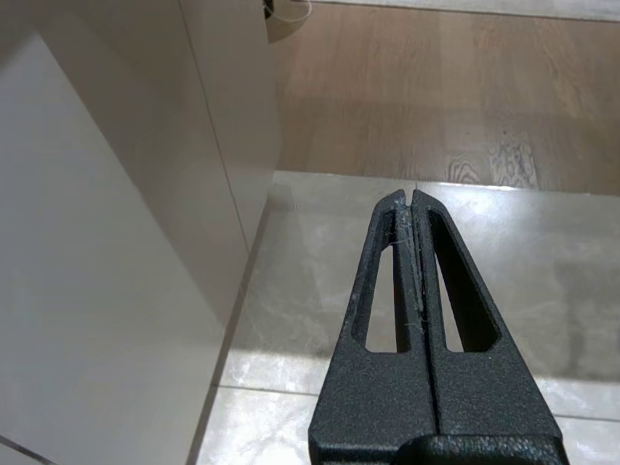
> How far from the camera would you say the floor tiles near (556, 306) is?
The floor tiles near (556, 306) is at a depth of 100.3 centimetres.
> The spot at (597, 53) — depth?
From where the picture was taken, the spot at (597, 53) is about 167.7 centimetres away.
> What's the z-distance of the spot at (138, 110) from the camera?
From where the picture was taken, the spot at (138, 110) is about 53.3 centimetres away.
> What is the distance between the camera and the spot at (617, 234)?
In this image, the depth of the spot at (617, 234) is roughly 111.9 centimetres.
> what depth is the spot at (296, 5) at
The spot at (296, 5) lies at roughly 202.0 centimetres from the camera.
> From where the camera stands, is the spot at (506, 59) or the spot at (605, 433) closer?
Of the spot at (506, 59) and the spot at (605, 433), the camera is closer to the spot at (605, 433).
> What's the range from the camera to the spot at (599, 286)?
From where the picture was taken, the spot at (599, 286) is about 102.4 centimetres away.
